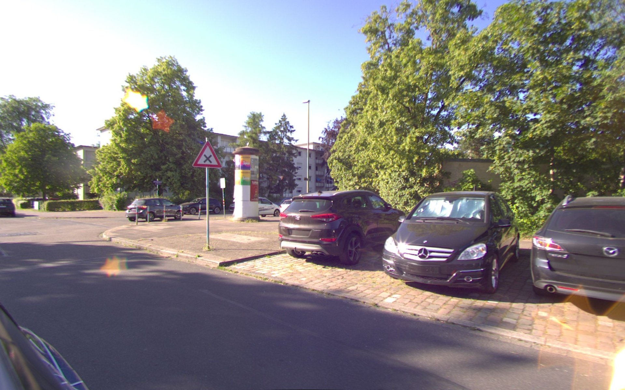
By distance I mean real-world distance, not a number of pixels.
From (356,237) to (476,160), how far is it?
7.45 metres

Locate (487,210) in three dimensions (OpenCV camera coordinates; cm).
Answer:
(311, 28, 562)

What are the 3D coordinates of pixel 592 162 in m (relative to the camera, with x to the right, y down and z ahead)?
(7.87, -0.85, 8.96)

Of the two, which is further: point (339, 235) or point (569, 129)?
point (569, 129)

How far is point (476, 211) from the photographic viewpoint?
19.3 ft

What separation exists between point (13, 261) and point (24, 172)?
42.3 metres

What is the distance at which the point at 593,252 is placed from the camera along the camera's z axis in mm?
3778

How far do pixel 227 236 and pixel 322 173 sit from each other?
6743cm

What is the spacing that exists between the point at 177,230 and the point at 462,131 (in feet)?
38.9

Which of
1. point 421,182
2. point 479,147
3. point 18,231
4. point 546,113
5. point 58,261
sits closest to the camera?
point 58,261

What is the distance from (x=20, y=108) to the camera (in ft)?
209

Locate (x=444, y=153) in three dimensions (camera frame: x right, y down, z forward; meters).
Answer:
(5.06, -1.47, 12.02)

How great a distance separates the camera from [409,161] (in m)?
11.9

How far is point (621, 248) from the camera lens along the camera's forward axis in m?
3.69

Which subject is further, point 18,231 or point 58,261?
point 18,231

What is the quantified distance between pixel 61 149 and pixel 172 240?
42.8 metres

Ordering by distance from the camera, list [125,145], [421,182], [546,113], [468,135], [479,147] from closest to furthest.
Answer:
[546,113], [468,135], [421,182], [125,145], [479,147]

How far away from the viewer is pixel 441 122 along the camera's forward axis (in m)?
13.4

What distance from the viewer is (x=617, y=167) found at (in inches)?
416

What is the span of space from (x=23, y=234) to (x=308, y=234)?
13293 mm

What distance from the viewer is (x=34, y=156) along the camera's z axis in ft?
136

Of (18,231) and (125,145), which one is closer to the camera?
(18,231)

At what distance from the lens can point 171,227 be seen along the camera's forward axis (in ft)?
51.2
